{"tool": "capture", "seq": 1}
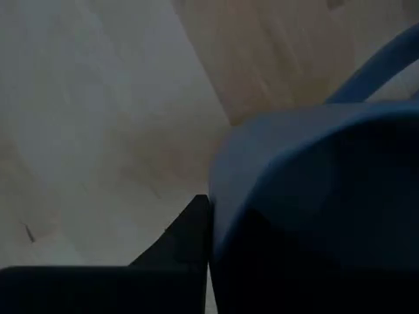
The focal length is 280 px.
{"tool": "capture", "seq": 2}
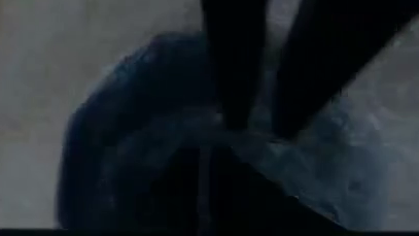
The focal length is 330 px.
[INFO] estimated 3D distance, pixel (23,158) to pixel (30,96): 3.3 centimeters.
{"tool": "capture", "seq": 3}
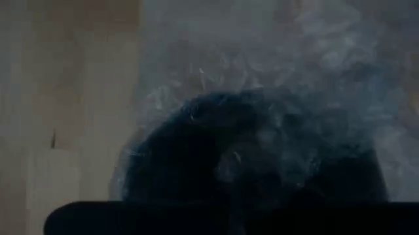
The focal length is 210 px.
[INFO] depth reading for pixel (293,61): 15.5 centimeters.
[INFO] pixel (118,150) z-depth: 16.5 centimeters.
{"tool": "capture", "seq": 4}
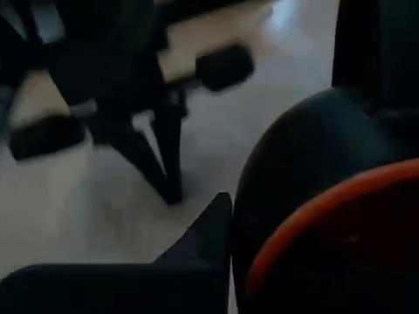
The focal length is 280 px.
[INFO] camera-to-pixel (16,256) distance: 21.7 centimeters.
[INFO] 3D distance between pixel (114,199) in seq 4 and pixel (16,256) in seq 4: 8.3 centimeters.
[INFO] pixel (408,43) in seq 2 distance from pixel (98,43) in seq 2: 17.8 centimeters.
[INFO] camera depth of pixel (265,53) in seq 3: 15.6 centimeters.
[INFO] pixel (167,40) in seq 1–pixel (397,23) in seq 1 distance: 14.6 centimeters.
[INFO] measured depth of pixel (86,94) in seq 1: 17.0 centimeters.
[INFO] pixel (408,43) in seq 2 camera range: 20.7 centimeters.
